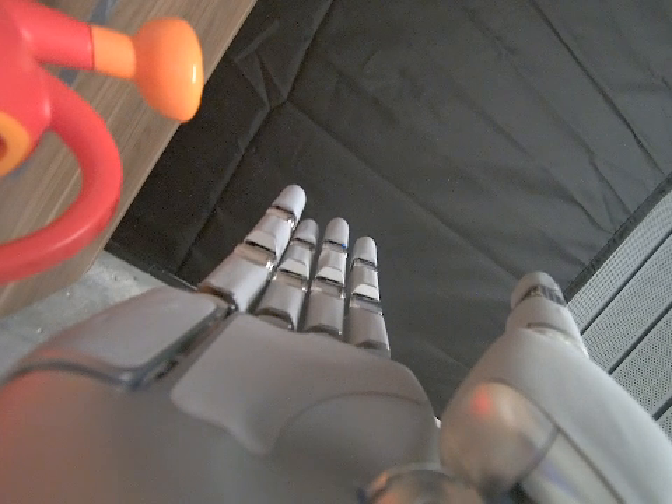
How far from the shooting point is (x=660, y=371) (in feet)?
3.158

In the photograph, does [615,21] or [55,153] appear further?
[615,21]

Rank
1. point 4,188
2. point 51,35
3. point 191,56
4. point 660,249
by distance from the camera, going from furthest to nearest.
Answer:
point 660,249
point 4,188
point 191,56
point 51,35

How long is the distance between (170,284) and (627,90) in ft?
3.156

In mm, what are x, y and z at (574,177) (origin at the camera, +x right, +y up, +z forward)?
(510, 147, 625)

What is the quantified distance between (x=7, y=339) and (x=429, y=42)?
2.338 feet

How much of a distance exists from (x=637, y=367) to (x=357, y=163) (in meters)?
1.257

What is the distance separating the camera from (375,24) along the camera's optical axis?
528 millimetres

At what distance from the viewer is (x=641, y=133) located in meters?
0.609

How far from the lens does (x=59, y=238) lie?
5.30 inches

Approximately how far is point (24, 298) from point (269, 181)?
0.359 metres

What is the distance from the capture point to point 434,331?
69.3 centimetres

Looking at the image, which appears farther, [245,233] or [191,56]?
[245,233]

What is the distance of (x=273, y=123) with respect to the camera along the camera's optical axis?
21.99 inches

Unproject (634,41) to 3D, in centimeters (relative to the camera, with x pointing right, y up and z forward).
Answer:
(57.6, 37.5, 56.2)

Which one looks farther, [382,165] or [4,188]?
[382,165]

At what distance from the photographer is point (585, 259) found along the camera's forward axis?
2.229 feet

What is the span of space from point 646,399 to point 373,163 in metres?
1.224

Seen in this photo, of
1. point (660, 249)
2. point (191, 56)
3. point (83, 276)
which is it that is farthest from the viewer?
point (660, 249)

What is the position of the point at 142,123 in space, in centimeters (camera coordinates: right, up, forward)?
(-24.7, 15.1, 43.0)

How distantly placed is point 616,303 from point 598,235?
801mm

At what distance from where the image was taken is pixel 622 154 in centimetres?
61.9

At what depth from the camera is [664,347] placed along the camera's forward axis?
38.73 inches
